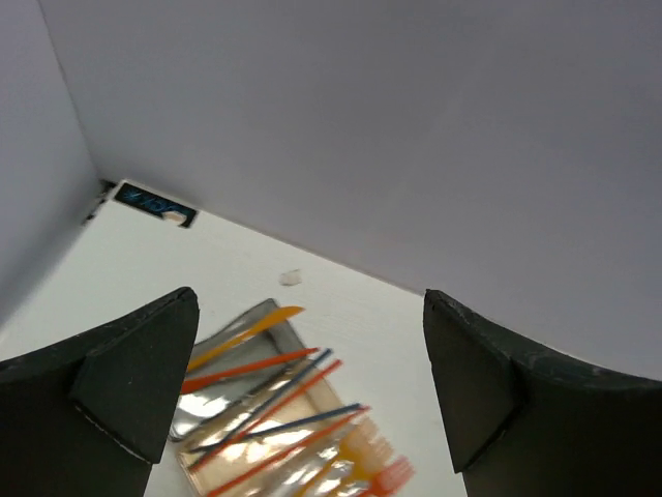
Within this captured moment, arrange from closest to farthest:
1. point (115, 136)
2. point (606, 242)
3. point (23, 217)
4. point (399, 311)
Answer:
1. point (606, 242)
2. point (23, 217)
3. point (115, 136)
4. point (399, 311)

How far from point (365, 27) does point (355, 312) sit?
351 millimetres

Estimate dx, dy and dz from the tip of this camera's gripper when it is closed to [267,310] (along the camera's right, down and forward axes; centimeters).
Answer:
(-5.7, 4.8, 30.9)

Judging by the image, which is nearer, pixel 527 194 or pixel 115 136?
pixel 527 194

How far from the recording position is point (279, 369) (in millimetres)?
440

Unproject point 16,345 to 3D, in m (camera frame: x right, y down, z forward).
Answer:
(-0.331, 0.100, 0.432)

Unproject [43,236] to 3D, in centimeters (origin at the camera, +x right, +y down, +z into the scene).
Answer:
(-34.5, -2.0, 49.7)

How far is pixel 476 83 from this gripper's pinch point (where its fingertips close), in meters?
0.26

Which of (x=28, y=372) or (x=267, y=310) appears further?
(x=267, y=310)

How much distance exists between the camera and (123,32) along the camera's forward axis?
1.217 feet

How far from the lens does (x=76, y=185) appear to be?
20.83 inches

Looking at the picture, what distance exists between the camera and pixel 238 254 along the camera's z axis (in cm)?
54.9

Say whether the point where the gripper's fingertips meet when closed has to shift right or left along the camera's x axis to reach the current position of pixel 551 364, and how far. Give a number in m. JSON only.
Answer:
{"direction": "right", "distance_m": 0.050}

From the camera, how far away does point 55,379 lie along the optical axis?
0.07 metres

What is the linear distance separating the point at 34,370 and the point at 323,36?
0.32 m

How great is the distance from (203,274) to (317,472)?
26.9 centimetres

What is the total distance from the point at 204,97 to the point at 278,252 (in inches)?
9.01

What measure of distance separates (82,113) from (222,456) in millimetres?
418

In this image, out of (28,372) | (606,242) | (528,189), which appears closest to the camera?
(28,372)

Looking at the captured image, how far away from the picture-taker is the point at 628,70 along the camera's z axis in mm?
288

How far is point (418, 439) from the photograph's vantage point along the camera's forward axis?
492 mm

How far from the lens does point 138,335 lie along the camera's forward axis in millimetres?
102

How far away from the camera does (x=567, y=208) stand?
0.40m

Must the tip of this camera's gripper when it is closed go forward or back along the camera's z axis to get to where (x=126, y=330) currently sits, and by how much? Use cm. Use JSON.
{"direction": "back", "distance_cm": 5.0}

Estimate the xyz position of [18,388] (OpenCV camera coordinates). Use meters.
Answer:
(-0.048, 0.021, 0.063)

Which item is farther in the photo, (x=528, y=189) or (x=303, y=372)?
(x=303, y=372)

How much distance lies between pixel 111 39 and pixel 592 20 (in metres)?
0.40
